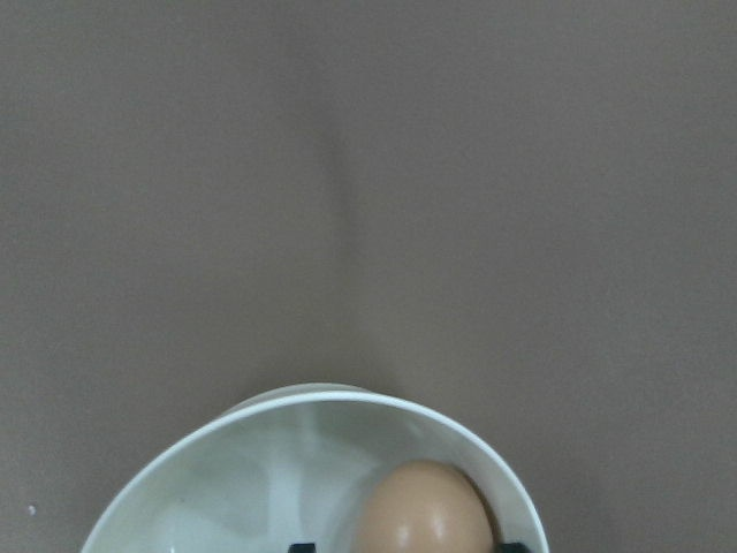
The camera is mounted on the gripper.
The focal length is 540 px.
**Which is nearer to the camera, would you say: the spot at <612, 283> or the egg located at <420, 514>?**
The egg located at <420, 514>.

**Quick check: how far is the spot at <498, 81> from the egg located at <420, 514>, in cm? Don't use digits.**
Thirteen centimetres.

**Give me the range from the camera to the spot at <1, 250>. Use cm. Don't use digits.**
Seventeen centimetres.

